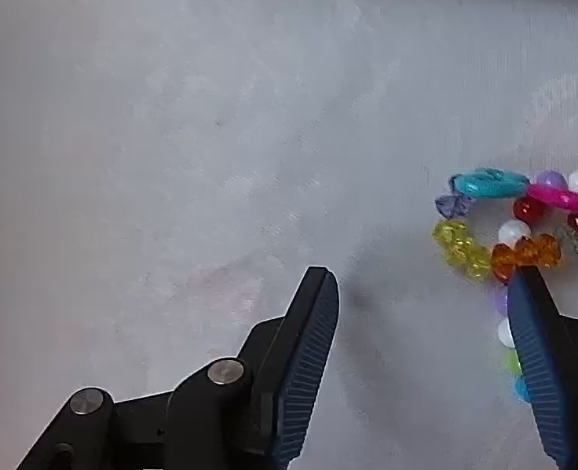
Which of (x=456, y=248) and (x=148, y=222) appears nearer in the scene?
(x=456, y=248)

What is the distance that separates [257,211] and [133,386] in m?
0.073

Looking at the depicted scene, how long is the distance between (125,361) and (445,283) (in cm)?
10.6

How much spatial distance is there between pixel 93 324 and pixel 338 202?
93 millimetres

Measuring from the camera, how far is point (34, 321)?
0.524 ft

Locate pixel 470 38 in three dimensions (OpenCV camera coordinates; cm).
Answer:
(5.6, -6.1, 13.5)

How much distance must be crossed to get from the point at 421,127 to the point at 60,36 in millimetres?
142

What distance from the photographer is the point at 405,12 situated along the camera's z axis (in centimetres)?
13.9

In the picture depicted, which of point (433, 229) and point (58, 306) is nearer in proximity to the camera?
point (433, 229)

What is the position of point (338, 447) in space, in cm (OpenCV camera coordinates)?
(1.1, 6.5, 13.7)

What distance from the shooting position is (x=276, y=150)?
145 mm

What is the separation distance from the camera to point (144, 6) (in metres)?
0.157

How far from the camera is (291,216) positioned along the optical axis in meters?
0.143

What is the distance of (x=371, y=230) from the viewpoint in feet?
0.452

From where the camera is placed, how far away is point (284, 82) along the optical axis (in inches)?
5.72

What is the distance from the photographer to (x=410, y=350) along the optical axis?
134 mm

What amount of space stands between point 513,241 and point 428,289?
2.8 cm

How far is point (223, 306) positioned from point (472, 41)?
0.113 meters

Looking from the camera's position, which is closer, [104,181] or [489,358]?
[489,358]

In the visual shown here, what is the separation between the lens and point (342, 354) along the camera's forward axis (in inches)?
5.43

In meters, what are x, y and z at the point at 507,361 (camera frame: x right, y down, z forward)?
(0.061, 0.039, 0.129)
